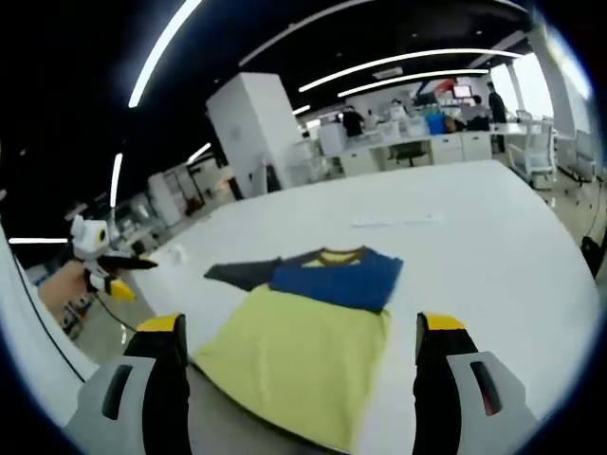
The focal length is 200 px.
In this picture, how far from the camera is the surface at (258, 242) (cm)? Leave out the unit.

80.7

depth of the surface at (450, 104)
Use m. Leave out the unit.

5.377

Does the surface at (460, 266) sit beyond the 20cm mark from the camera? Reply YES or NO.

YES

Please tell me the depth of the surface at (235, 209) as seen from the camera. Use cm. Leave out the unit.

156.6

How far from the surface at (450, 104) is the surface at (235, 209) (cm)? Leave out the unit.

916.3

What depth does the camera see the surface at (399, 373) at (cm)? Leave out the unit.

20.3

